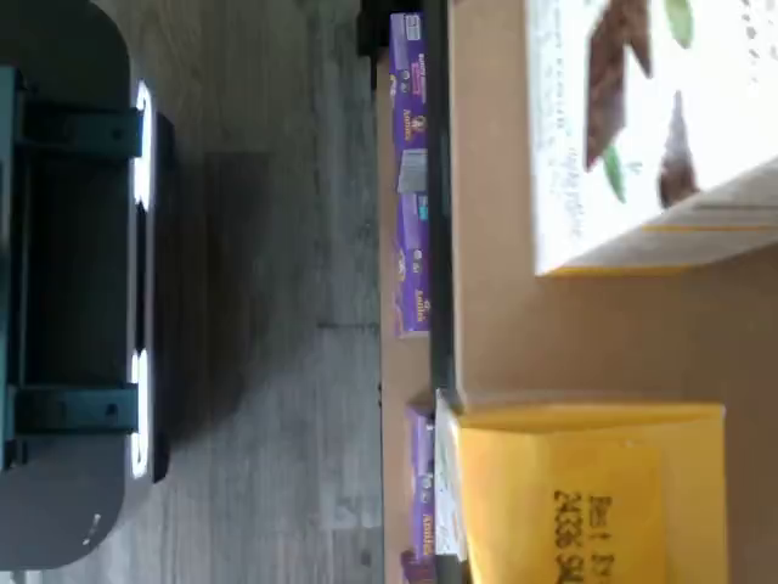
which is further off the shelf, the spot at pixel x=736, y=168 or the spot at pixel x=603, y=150 The spot at pixel x=736, y=168.
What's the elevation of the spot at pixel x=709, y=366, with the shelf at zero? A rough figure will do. 0cm.
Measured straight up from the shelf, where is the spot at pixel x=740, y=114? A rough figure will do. 15cm.
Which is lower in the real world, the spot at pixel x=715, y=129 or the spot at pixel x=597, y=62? The spot at pixel x=597, y=62.
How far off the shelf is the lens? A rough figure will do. 26cm.
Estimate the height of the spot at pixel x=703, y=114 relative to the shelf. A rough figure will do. 13cm.
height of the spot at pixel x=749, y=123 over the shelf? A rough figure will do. 15cm.
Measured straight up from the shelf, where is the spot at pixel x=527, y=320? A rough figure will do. 0cm.
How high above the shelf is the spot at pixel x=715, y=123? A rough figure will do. 14cm.
